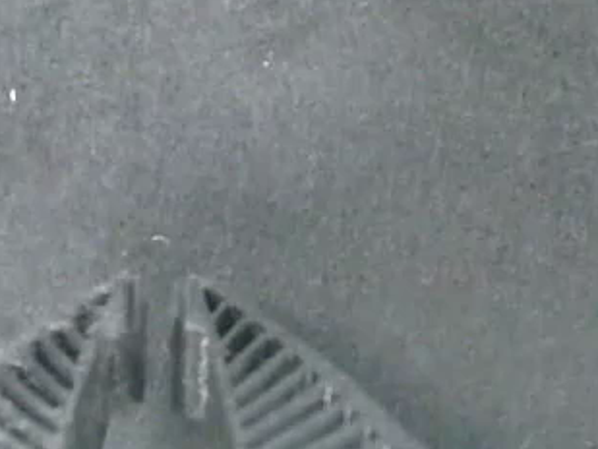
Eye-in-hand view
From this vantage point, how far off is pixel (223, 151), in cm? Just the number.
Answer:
14.0
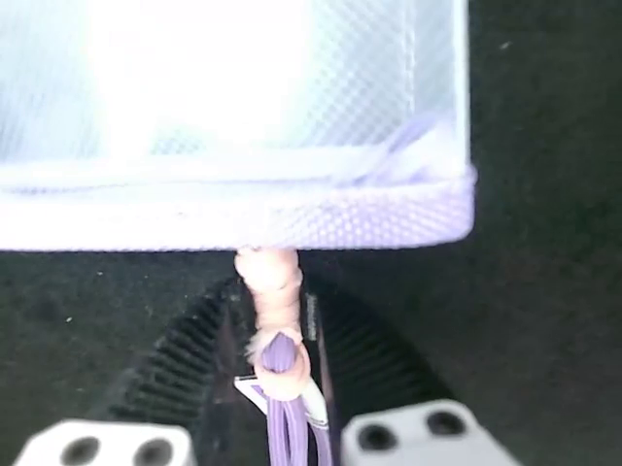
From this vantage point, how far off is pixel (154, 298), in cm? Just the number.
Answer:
13.9
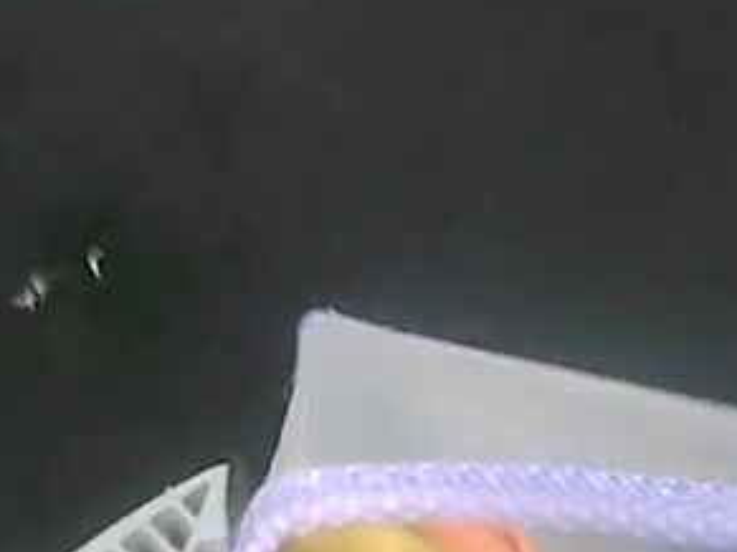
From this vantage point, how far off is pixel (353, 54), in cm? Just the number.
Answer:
29.6
